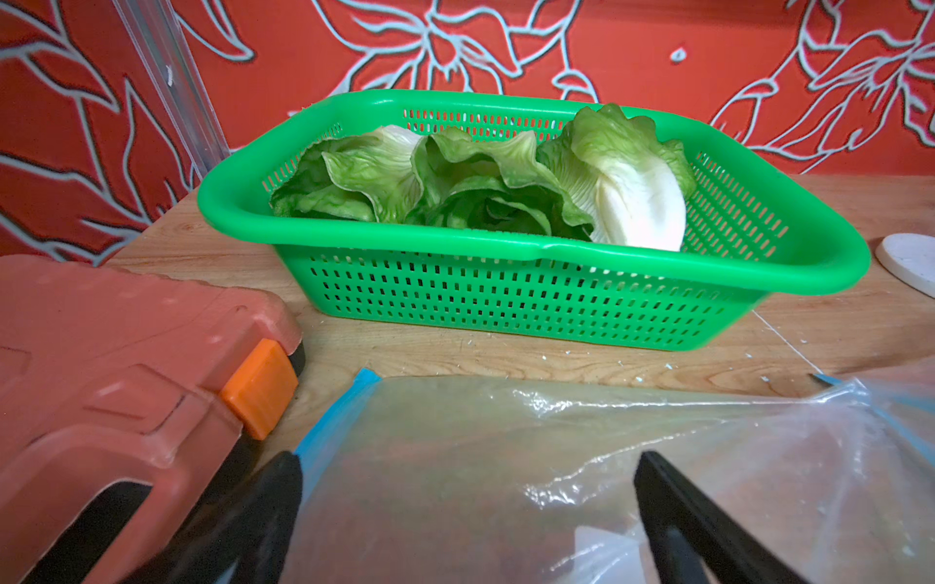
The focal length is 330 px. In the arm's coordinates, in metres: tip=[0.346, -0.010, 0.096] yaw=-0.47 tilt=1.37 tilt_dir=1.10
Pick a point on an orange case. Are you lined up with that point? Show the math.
Orange case: pixel (101, 355)
Going straight down, the gripper lands at: (467, 556)
Error right in the image ≈ -0.168 m
Error up in the image ≈ 0.053 m
Image right, in the arm's axes = (cos(yaw), sin(yaw)) = (cos(-0.47), sin(-0.47)) = (0.892, -0.453)
Image up, in the arm's axes = (-sin(yaw), cos(yaw)) = (0.453, 0.892)
Move = error right × image right + error up × image up = -0.168 × (0.892, -0.453) + 0.053 × (0.453, 0.892) = (-0.126, 0.123) m
Goal = tip + move = (0.346, -0.010) + (-0.126, 0.123) = (0.220, 0.113) m
Distance to move = √((-0.126)² + 0.123²) = 0.176 m
Lined up (within 0.02 m)? 0.176 ≥ 0.02, so no
